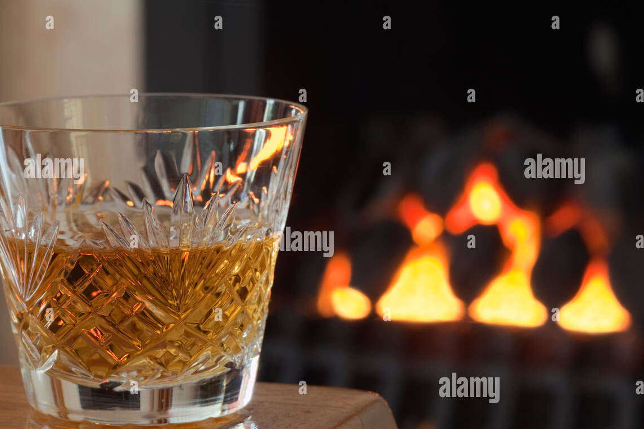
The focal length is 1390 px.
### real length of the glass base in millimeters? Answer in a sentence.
The real-world length of the glass base comes to approximately 59 mm.

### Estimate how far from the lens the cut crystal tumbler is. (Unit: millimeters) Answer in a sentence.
The camera sees the cut crystal tumbler at a depth of 359 mm.

